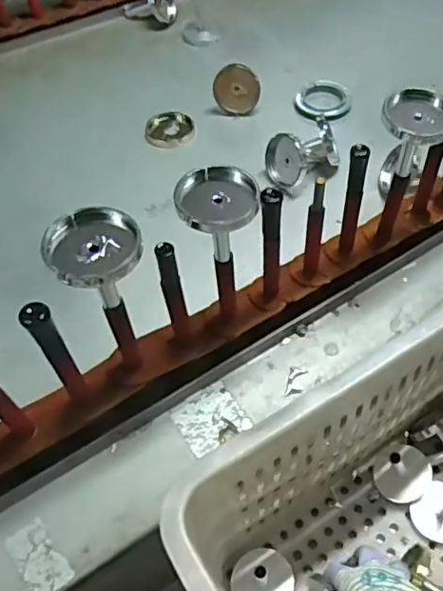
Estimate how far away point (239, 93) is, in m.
0.785
